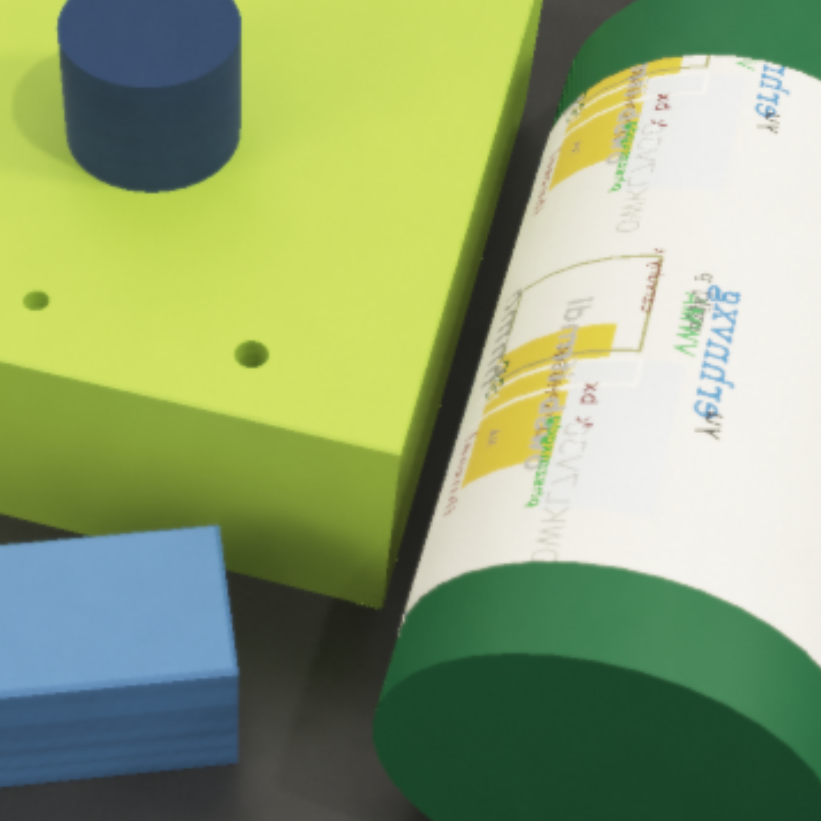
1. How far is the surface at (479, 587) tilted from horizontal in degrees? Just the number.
43
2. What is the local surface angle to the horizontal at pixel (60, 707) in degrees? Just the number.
90
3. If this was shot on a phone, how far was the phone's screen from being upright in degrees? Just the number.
52
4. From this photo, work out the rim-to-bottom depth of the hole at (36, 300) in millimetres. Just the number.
4
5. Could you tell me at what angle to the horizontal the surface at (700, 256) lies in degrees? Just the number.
4
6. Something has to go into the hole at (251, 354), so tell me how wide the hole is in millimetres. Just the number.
6
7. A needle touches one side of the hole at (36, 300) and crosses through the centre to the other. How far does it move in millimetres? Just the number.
4
